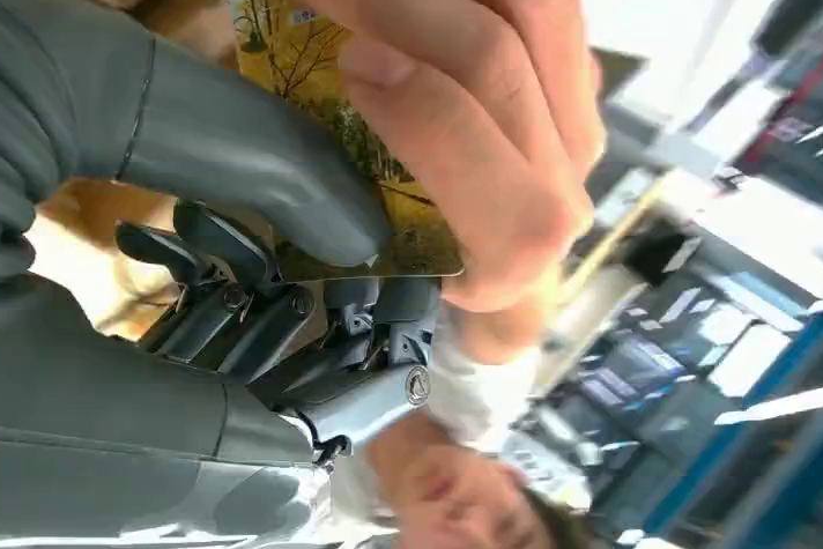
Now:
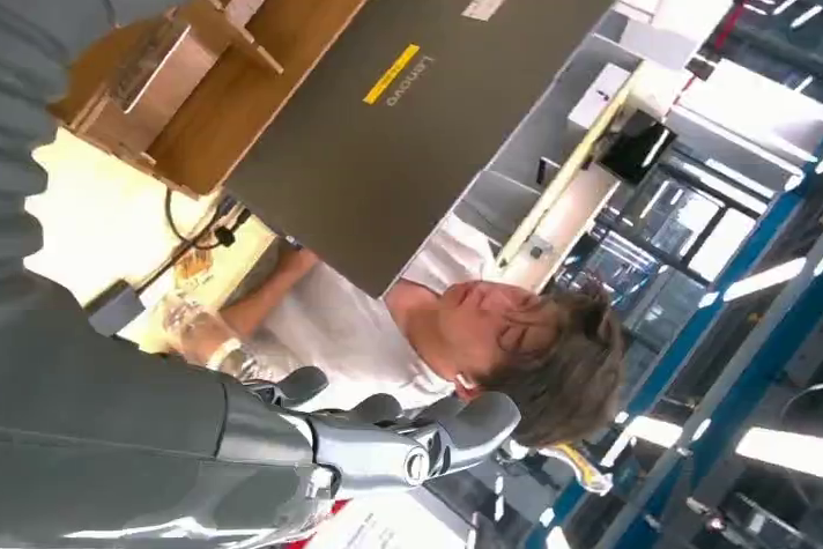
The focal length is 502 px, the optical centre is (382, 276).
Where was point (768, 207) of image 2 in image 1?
[803, 326]
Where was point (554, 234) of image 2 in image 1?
[571, 329]
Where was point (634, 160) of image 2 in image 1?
[657, 264]
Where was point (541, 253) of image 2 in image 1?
[557, 348]
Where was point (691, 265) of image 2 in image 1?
[713, 377]
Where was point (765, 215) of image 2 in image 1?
[800, 334]
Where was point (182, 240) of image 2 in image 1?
[137, 295]
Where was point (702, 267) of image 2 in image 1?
[726, 382]
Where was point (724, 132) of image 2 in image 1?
[753, 246]
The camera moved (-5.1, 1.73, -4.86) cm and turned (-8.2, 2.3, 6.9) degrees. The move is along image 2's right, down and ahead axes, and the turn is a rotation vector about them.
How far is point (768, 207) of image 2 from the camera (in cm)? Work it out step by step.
In image 1: (803, 326)
Lens distortion: small
Corrected for the turn = (803, 326) rotated by (8.2, -2.3, -6.9) degrees = (770, 205)
Parallax in x = 770 - 768 = 2 px, too small to triangulate
Depth: about 502.5 cm
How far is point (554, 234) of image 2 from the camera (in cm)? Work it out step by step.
In image 1: (571, 329)
Lens distortion: small
Corrected for the turn = (571, 329) rotated by (8.2, -2.3, -6.9) degrees = (549, 235)
Parallax in x = 549 - 554 = -5 px, too small to triangulate
Depth: about 289.5 cm
